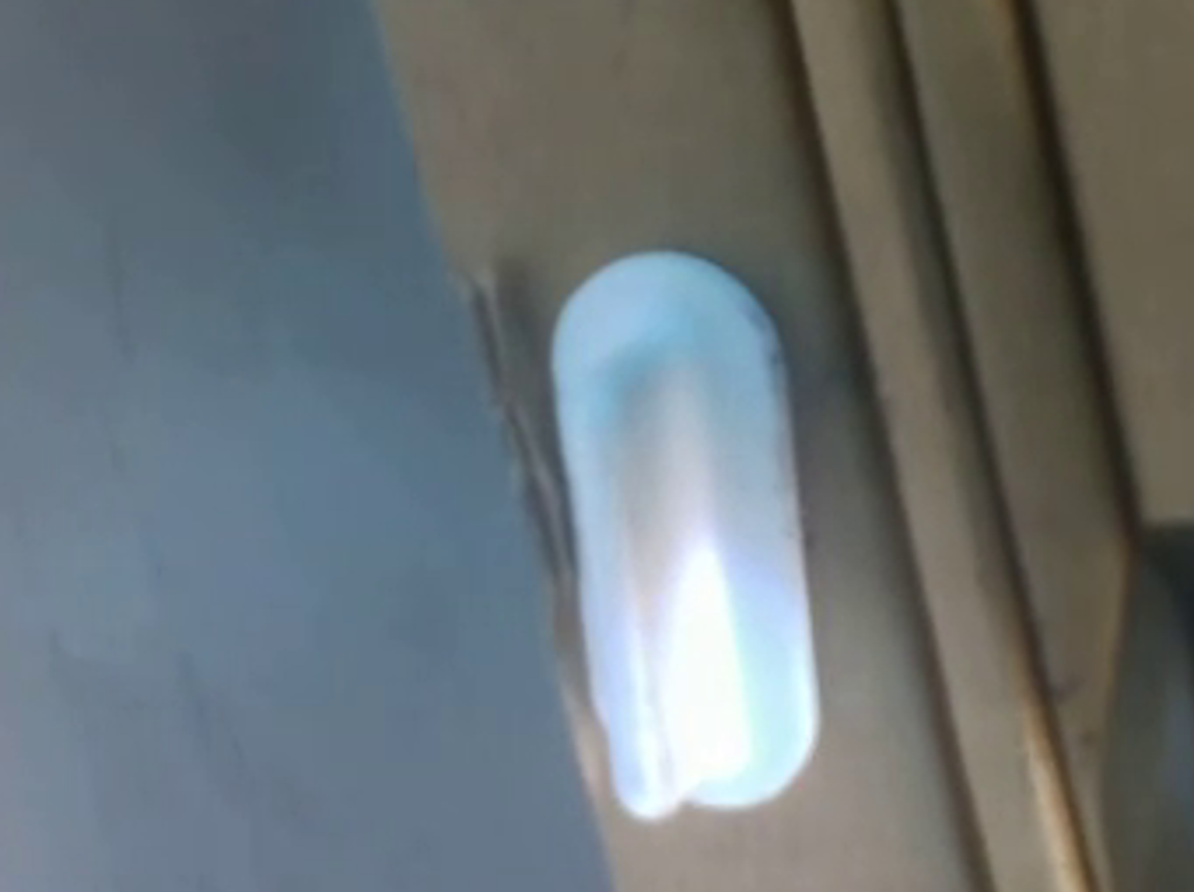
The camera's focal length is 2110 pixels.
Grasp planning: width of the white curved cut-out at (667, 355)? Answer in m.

I'd estimate 0.015 meters.

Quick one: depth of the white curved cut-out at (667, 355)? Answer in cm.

Close to 13.1 centimeters.

